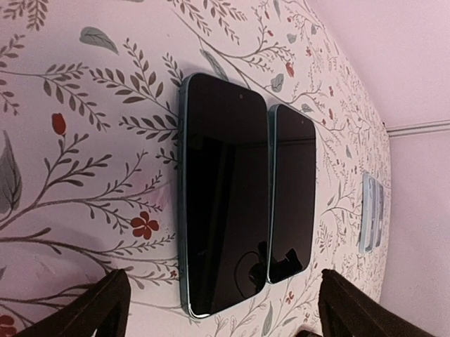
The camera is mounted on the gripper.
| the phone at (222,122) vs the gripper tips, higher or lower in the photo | higher |
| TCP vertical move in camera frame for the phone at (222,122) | up |
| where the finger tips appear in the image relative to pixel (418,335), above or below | above |
